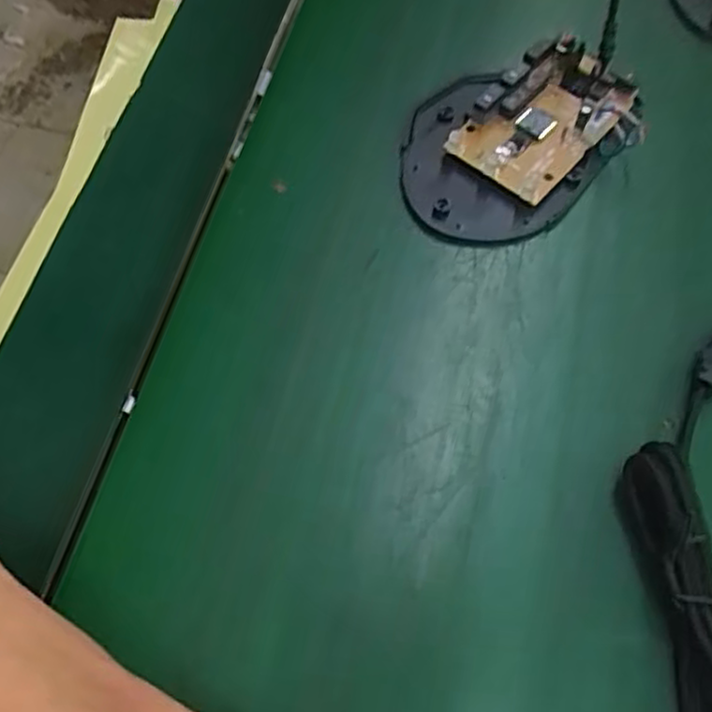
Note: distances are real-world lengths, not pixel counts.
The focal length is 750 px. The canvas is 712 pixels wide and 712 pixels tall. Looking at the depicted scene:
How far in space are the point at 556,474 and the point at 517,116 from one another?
0.456 feet

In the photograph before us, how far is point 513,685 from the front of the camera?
0.219m

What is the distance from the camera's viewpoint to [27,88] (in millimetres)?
1371

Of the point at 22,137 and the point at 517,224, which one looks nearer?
the point at 517,224

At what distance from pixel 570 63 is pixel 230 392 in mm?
186

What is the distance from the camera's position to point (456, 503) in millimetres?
237

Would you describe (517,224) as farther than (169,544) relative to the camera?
Yes

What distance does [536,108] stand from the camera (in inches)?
11.38

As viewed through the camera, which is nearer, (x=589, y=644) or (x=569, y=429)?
(x=589, y=644)

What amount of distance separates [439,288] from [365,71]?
0.117m

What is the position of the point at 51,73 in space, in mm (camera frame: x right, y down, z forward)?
(-555, -515, 1364)

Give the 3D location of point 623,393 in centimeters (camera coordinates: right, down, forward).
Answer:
(9.1, 1.3, 25.5)

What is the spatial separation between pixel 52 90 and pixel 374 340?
4.262 ft

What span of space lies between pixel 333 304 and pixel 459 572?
0.101 meters

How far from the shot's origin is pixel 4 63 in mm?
1429

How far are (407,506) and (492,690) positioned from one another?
0.058 m

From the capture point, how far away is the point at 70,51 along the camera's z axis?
142.5 centimetres

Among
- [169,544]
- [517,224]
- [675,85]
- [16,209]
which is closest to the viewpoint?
[169,544]

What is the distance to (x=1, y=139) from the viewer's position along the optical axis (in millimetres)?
1377

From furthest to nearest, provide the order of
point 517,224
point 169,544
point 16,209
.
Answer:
point 16,209 → point 517,224 → point 169,544

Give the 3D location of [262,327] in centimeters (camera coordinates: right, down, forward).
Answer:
(-3.3, -1.0, 26.2)

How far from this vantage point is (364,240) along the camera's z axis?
281mm

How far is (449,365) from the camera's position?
0.255m
